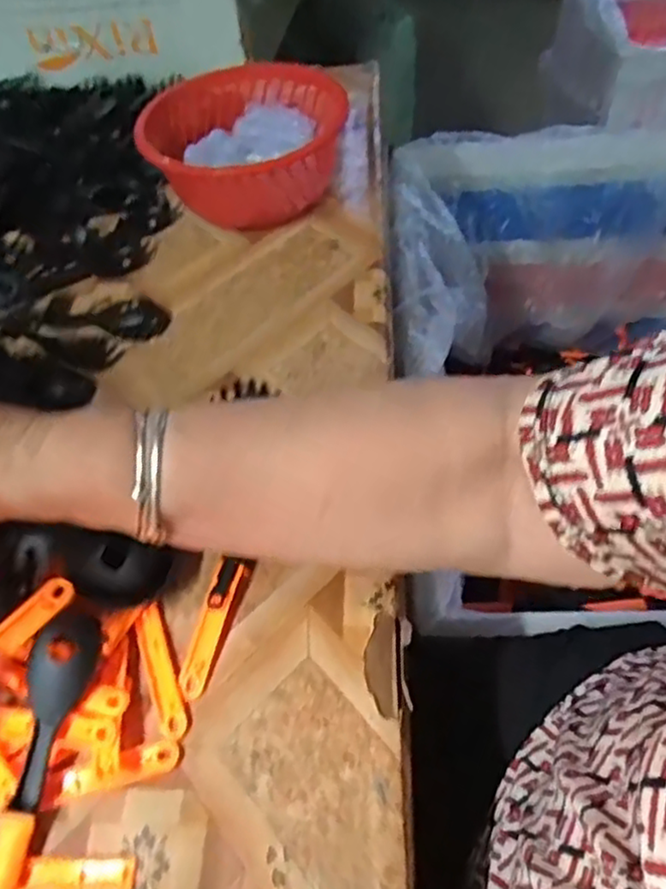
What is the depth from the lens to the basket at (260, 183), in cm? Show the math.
Opposite edges: (134, 127), (344, 127)
True size across the view ≈ 19.2 cm
Size in the image = 344 - 134 = 210 px
Focal length ≈ 680 px
Distance from the camera = focal length * true size / size in the image = 680 * 19.2 / 210 = 62.2 cm
